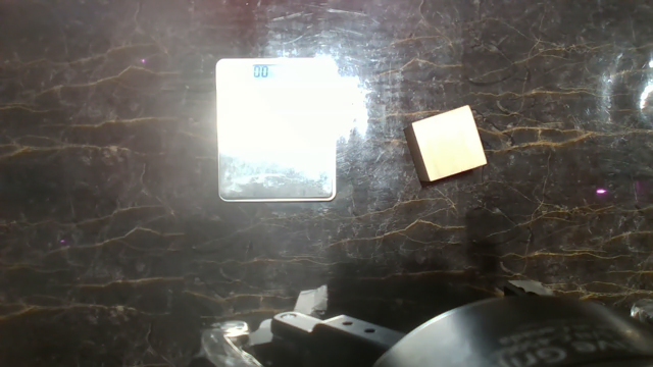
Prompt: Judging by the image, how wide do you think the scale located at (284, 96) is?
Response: around 0.116 m

